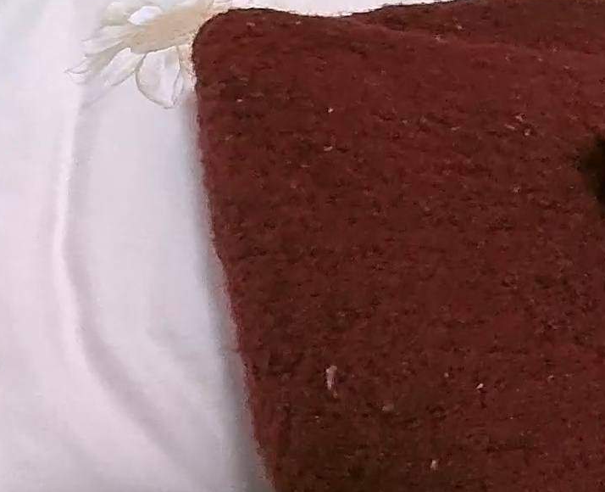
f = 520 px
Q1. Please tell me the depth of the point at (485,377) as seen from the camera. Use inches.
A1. 3.6 in

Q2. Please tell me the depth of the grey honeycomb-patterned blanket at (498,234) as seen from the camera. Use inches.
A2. Not in the image

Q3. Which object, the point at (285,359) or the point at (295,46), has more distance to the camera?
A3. The point at (295,46)

